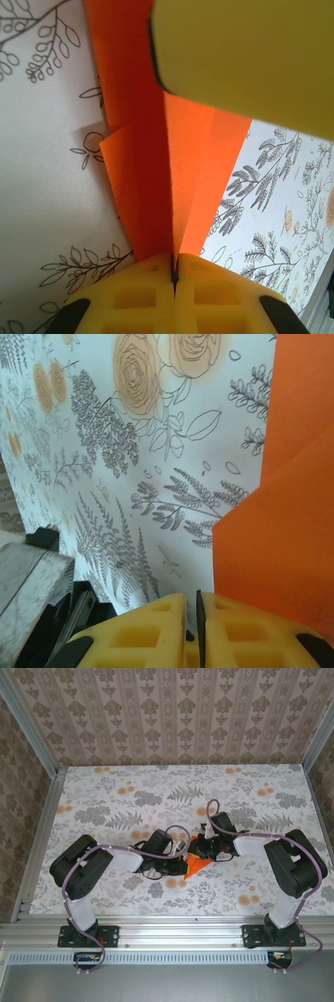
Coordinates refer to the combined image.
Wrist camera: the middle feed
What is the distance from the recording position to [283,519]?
62 mm

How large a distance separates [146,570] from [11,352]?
0.852 feet

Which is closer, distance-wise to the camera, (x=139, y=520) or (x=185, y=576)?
(x=185, y=576)

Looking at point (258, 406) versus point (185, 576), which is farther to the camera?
point (185, 576)

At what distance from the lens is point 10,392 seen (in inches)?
13.09

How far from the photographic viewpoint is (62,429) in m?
0.228

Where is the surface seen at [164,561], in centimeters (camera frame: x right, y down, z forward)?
(-0.2, 3.5, 15.9)

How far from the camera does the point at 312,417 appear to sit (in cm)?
6.6

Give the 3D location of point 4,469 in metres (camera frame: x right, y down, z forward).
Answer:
(-0.354, -0.068, 0.623)

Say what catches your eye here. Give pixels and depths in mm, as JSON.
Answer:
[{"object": "grey block", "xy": [6, 598], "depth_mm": 81}, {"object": "flowered tablecloth", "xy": [139, 460], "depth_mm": 148}]

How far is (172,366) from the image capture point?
10.7 cm

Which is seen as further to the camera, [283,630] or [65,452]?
[65,452]

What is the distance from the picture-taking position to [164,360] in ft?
0.361

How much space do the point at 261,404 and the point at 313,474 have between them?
1.38 inches

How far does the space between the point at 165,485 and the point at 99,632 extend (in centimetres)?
8.1

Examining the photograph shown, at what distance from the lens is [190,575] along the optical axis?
14.1 centimetres

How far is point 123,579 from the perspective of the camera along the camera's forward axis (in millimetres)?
220

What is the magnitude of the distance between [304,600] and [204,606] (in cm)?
2.8
